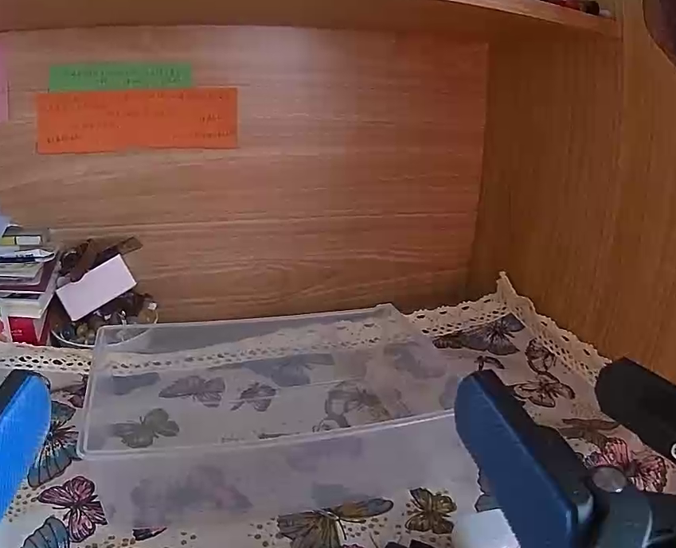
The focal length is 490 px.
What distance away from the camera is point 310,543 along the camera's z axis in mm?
276

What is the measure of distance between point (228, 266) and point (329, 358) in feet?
0.49

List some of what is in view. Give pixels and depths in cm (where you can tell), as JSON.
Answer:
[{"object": "white charger plug", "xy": [480, 541], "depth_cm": 24.4}, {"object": "clear plastic box", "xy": [253, 398]}]

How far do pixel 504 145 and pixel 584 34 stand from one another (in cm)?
19.8

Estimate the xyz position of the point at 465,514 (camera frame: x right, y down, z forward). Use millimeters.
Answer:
(94, 168, 306)

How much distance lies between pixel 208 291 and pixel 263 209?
0.361 ft

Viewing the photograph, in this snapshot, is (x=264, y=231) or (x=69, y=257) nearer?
(x=69, y=257)

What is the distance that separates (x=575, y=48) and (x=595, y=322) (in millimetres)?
277

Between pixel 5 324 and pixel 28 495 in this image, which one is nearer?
pixel 28 495

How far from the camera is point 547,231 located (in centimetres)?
51.3

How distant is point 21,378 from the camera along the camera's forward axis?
0.09 metres

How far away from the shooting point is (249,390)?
0.43 meters

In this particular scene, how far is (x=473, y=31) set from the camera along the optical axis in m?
0.46

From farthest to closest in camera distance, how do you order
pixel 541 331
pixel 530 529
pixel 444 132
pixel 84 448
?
pixel 444 132, pixel 541 331, pixel 84 448, pixel 530 529

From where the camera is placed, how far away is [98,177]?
0.44m

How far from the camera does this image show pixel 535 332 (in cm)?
52.5

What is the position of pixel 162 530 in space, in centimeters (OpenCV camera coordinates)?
(-10.4, 16.6, 26.6)

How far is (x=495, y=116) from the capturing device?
0.57m
